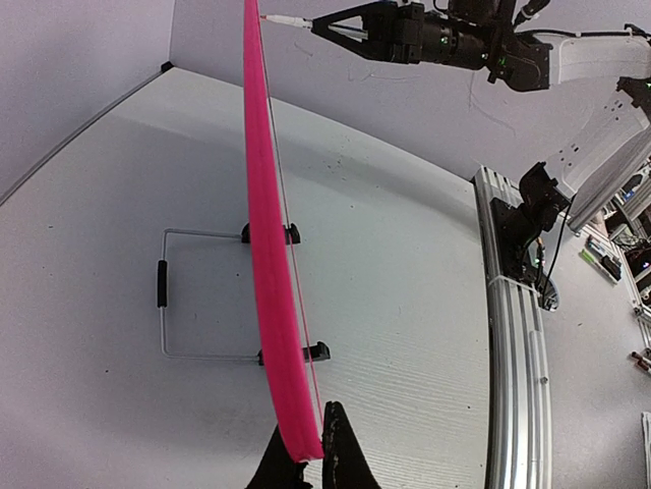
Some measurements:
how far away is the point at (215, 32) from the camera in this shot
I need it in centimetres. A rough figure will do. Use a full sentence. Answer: Looking through the camera, the point at (215, 32) is about 62 cm away.
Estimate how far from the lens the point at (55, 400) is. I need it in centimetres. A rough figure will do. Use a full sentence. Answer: From where the picture was taken, the point at (55, 400) is about 24 cm away.
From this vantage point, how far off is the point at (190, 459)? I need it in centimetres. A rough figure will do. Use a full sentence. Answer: Looking through the camera, the point at (190, 459) is about 26 cm away.
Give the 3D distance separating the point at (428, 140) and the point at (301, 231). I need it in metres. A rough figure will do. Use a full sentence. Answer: Measured point to point, the point at (428, 140) and the point at (301, 231) are 0.40 m apart.
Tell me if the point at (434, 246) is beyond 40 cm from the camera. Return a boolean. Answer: True
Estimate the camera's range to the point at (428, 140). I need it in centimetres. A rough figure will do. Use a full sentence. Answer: The point at (428, 140) is at a depth of 69 cm.
